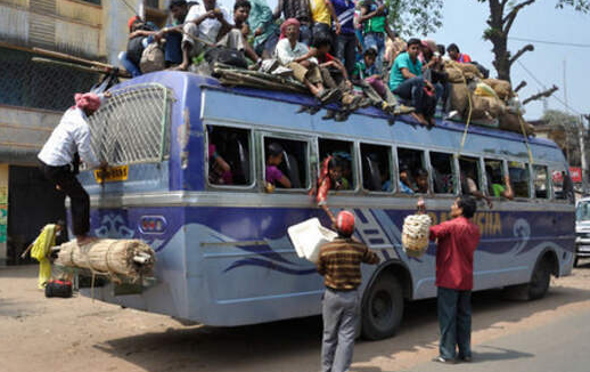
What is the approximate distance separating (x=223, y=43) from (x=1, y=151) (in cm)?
1088

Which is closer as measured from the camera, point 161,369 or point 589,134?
point 161,369

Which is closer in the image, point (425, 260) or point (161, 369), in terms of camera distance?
point (161, 369)

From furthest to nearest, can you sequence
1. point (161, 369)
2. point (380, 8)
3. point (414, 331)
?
point (380, 8) > point (414, 331) > point (161, 369)

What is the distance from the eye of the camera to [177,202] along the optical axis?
540 centimetres

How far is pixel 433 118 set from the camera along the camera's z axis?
28.1 feet

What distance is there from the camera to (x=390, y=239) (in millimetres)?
7469

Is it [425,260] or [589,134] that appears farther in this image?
[589,134]

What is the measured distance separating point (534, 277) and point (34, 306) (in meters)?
8.84

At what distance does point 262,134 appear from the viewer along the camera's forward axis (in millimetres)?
6068

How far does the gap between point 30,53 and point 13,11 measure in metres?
1.18

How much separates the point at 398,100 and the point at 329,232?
3363 mm

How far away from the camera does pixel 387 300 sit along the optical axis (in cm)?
758

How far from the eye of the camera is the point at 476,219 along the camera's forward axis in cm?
886

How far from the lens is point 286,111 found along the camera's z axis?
6.43 meters

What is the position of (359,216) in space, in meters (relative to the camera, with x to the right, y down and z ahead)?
(0.78, 0.37, 7.07)

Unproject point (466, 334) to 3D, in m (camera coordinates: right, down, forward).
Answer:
(1.83, 1.59, 6.26)

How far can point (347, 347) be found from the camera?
527 centimetres

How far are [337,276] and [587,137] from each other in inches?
1414

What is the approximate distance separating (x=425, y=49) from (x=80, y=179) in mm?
5921

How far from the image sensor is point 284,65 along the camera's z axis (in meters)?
6.95

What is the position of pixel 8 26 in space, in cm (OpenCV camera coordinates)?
(-788, -437, 1580)

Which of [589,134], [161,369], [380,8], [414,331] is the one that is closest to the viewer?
[161,369]
